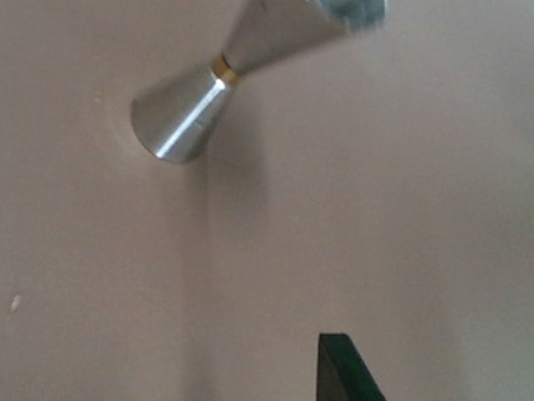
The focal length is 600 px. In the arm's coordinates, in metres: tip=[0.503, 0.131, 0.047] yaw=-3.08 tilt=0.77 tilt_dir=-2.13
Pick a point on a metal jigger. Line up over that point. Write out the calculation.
Metal jigger: pixel (183, 104)
Where the gripper would land: (69, 368)
Gap right in the picture ~ 0.033 m
Gap up in the picture ~ 0.104 m
Picture right, in the arm's axes = (cos(yaw), sin(yaw)) = (cos(-3.08), sin(-3.08)) = (-0.998, -0.062)
Picture up, in the arm's axes = (-sin(yaw), cos(yaw)) = (0.062, -0.998)
Move = gap right * picture right + gap up * picture up = 0.033 * (-0.998, -0.062) + 0.104 * (0.062, -0.998) = (-0.026, -0.106) m
Target = tip + move = (0.503, 0.131) + (-0.026, -0.106) = (0.477, 0.025) m
Length of the move = sqrt((-0.026)**2 + (-0.106)**2) = 0.109 m
Already lined up (within 0.02 m)? 0.109 >= 0.02, so no
